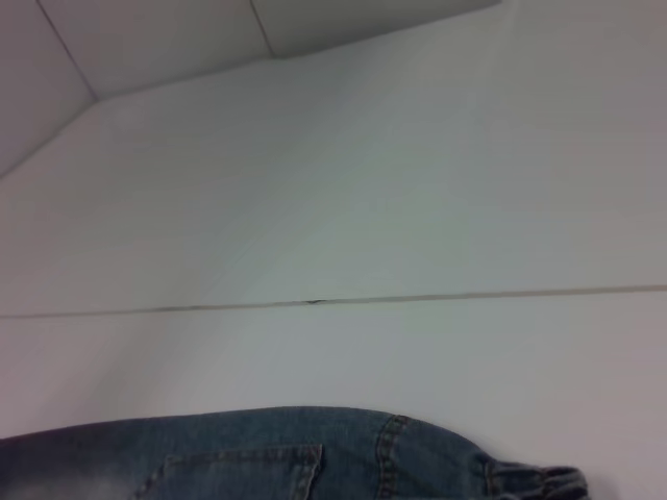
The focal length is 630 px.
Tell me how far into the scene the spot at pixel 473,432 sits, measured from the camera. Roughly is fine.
Somewhere near 34cm.
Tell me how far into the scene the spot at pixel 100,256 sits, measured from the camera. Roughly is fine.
Somewhere near 67cm.
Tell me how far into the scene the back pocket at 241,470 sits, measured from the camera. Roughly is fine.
Somewhere near 34cm.
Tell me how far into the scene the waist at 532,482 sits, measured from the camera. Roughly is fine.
Somewhere near 28cm.
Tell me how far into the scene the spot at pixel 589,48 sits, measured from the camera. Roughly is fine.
Somewhere near 66cm.
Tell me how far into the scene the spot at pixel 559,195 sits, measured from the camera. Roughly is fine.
Somewhere near 48cm.
